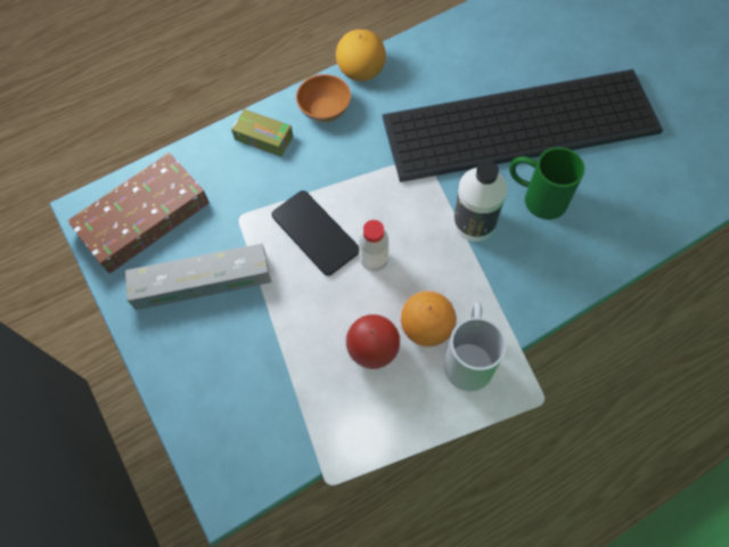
Seen from the camera, the surface at (115, 258) lies at a depth of 97.6 cm.
In this image, the depth of the phone @ (316, 233) is roughly 100.5 cm.
The range from the camera to the bowl @ (324, 97) is 112.0 cm.
The camera sees the keyboard @ (518, 124) at a depth of 106.9 cm.
The box @ (197, 276) sits 94.8 cm from the camera.
The surface at (472, 201) lies at roughly 91.1 cm from the camera.
Between the surface at (525, 103) and the surface at (64, 344), the lens is nearest to the surface at (525, 103).
The surface at (414, 315) is at a depth of 88.3 cm.
